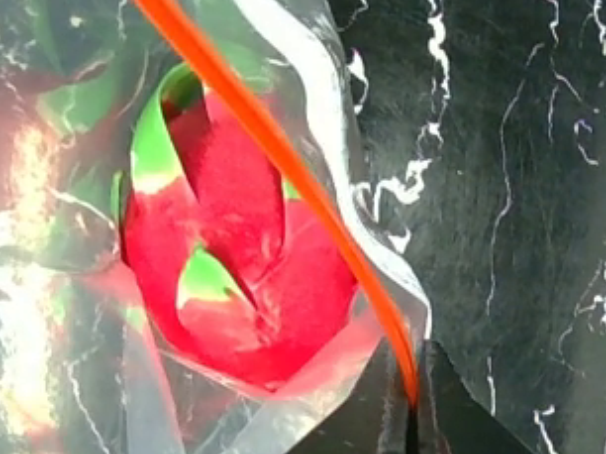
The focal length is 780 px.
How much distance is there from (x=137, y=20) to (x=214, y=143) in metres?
0.100

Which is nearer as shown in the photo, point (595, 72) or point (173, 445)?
point (595, 72)

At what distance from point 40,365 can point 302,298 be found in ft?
0.513

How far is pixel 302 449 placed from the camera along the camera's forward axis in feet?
0.304

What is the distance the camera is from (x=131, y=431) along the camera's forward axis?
387 mm

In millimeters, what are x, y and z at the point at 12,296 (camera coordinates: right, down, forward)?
(-132, 32, 377)

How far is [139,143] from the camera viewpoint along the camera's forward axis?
0.293 meters

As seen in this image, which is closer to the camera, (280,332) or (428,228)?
(280,332)

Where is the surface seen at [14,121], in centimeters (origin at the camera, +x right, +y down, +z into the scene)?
(-12.5, -4.6, 36.5)

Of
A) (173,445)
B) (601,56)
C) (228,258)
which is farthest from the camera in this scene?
(173,445)

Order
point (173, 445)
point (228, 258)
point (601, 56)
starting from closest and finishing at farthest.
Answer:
point (228, 258) → point (601, 56) → point (173, 445)

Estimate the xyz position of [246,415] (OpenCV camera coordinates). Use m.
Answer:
(-0.027, 0.091, 0.382)

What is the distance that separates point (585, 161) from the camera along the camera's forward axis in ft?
1.192

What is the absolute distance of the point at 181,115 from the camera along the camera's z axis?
0.295 metres

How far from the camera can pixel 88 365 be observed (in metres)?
0.382

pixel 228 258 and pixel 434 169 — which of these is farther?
pixel 434 169

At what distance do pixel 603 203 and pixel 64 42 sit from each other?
10.19 inches

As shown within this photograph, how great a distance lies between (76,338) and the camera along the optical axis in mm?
380

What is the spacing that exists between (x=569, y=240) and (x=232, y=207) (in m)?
0.177

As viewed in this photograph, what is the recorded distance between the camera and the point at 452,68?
1.173ft

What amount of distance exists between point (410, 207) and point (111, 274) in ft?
0.467

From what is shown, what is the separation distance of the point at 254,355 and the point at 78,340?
0.120 metres

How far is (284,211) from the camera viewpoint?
11.30 inches
